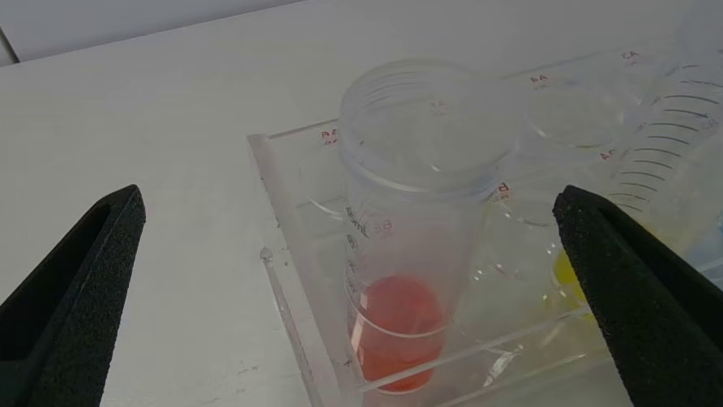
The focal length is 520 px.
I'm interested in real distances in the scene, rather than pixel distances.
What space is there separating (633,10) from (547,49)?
0.07m

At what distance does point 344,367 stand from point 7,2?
0.26 m

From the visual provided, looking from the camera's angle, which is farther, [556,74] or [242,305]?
[556,74]

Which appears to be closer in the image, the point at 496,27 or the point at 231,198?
the point at 231,198

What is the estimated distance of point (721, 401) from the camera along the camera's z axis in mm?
73

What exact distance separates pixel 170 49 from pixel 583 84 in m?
0.23

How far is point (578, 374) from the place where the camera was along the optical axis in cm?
19.8

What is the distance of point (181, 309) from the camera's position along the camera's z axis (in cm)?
20.1

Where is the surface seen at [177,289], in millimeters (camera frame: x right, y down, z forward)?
(-76, 35, 206)

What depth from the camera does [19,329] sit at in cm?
7.4

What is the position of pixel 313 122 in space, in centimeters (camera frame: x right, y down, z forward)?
(-2.5, -4.2, 26.8)

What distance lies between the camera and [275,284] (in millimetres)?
209

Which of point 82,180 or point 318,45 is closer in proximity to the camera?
point 82,180

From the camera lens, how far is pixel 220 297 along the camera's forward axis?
0.21m

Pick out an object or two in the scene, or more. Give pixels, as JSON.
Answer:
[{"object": "slim clear red-pigment test tube", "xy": [397, 254]}]

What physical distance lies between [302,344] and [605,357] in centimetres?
11.3

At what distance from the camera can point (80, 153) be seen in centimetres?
24.7

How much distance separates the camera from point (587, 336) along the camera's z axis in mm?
206
